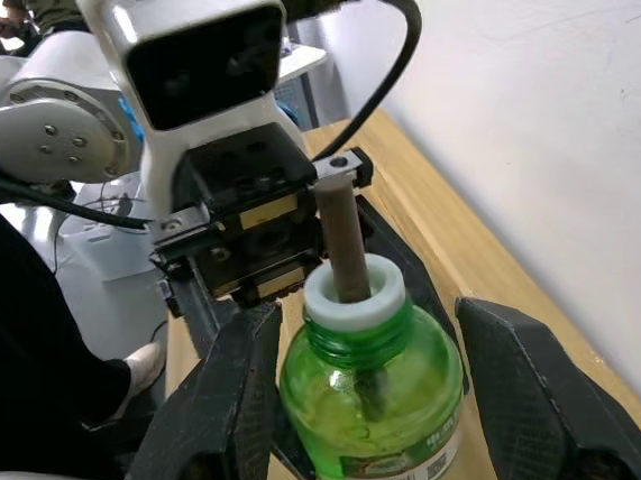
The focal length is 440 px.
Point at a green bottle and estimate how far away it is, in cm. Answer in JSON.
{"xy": [372, 376], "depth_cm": 9.4}
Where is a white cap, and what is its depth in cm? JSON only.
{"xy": [331, 314], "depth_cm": 8.9}
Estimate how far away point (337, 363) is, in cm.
9.4
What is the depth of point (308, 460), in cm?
11.5
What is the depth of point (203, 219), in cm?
13.2
